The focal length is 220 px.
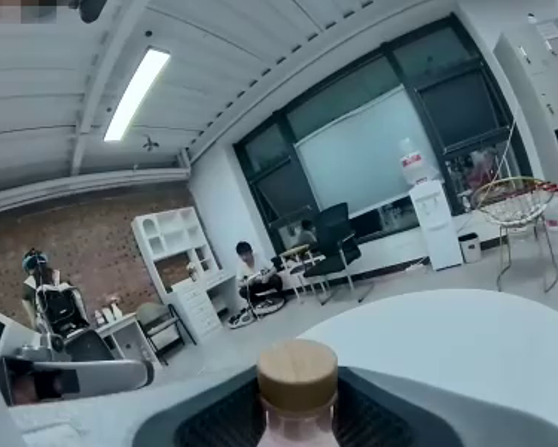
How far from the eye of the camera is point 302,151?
3.178 m

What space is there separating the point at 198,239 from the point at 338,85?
3.092 meters

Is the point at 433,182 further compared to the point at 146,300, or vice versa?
the point at 146,300

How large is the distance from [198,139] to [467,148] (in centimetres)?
378.8

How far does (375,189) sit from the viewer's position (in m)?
2.684

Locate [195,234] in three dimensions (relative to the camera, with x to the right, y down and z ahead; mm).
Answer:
(-1384, 166, 3678)

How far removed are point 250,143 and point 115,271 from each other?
2782 mm

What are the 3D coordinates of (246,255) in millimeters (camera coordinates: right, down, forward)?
(-439, 419, 2973)

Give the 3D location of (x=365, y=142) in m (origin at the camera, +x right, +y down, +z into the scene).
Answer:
(1.055, -1.040, 2.664)

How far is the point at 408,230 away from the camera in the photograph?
2.401 meters

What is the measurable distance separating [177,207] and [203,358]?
2.585 meters

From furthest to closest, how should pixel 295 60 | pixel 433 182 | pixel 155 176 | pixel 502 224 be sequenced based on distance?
1. pixel 155 176
2. pixel 295 60
3. pixel 433 182
4. pixel 502 224

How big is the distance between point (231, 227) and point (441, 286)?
303.5cm

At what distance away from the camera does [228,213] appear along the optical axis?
11.997ft

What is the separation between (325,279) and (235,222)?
5.499 feet

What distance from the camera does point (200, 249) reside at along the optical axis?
3.760m

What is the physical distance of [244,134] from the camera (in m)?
3.639

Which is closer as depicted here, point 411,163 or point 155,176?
point 411,163

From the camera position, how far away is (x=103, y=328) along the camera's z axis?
2088 millimetres

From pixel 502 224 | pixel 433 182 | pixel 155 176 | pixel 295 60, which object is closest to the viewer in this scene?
pixel 502 224

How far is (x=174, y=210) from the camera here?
3.559 m

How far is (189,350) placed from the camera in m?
2.534
